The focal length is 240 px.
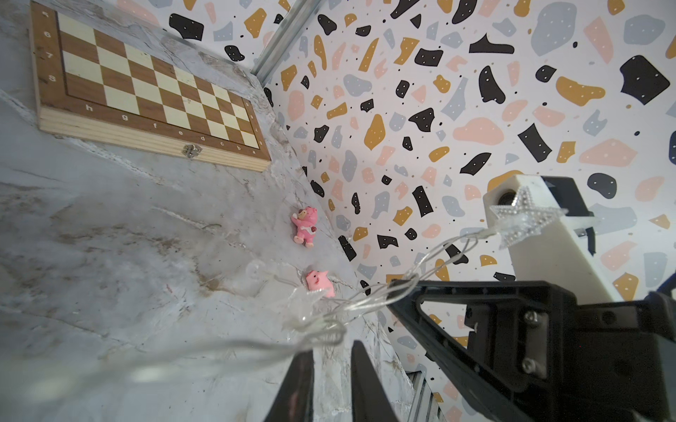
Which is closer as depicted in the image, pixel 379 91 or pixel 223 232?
pixel 223 232

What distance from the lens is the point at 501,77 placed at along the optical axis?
0.367m

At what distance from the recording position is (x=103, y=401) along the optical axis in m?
0.167

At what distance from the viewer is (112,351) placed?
0.595 feet

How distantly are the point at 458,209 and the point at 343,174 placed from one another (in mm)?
236

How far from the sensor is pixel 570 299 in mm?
114

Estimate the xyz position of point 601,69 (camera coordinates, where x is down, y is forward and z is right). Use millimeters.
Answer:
(-189, 318, 358)

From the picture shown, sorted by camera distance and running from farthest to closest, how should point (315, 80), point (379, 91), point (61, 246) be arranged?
point (315, 80)
point (379, 91)
point (61, 246)

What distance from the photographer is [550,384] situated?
101mm

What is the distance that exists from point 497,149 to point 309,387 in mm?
442

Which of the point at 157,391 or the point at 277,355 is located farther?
the point at 277,355

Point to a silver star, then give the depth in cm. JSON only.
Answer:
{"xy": [527, 218], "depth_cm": 14.3}

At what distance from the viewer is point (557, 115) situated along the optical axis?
344 millimetres

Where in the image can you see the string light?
(432, 255)

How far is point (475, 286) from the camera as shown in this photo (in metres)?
0.123

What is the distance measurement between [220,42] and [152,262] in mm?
437

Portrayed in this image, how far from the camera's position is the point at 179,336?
8.53 inches

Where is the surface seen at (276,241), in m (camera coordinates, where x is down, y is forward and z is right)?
(0.031, 0.358, -0.086)

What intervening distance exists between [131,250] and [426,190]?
43.1cm
